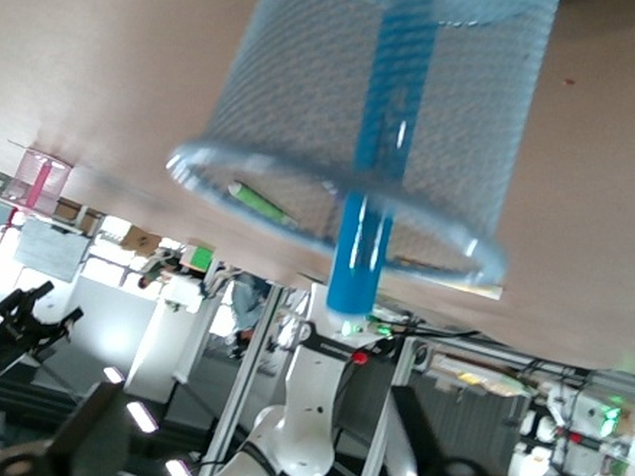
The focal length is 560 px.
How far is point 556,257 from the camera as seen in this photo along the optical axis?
1.463ft

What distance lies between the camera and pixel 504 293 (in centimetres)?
66.0

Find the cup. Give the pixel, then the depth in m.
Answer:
[267, 100], 0.111 m

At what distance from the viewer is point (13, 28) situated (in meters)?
0.366

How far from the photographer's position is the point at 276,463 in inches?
43.01

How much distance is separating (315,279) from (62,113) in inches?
30.72

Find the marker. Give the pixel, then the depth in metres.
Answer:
(388, 114), 0.107 metres

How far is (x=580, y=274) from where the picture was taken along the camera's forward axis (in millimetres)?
471

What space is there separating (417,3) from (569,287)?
1.566ft

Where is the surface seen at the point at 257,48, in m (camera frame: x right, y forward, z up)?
(-0.013, 0.119, 0.042)

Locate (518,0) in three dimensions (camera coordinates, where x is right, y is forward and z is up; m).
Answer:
(0.044, 0.120, 0.052)

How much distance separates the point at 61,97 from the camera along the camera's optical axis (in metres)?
0.501

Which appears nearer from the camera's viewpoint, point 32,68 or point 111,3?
point 111,3

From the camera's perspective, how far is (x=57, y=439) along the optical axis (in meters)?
0.123

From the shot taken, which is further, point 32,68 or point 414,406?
point 32,68

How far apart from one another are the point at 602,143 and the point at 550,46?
0.074 meters

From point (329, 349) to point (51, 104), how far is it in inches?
34.55

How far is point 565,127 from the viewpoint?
248 mm
